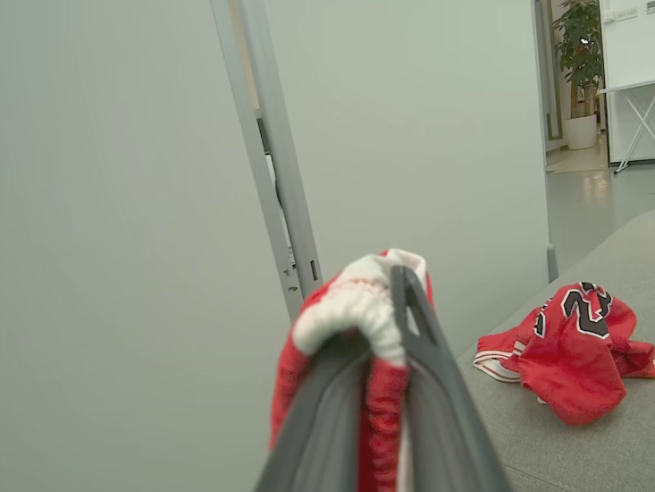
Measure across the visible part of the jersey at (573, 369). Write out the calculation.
Physical size ≈ 12.3 cm
Edge pixels: (535, 309), (602, 415)
Size in the image = √((602 − 535)² + (415 − 309)²) = 125 px
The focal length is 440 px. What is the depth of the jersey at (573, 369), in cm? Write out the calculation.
Distance from the camera = focal length × physical size ÷ size in the image = 440 × 12.3 ÷ 125 = 43.3 cm
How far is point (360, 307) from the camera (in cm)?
6.5
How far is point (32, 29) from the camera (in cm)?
44.4
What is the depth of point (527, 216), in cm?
128.8
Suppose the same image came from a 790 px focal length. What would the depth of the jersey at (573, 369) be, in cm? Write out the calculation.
Distance from the camera = focal length × physical size ÷ size in the image = 790 × 12.3 ÷ 125 = 77.7 cm
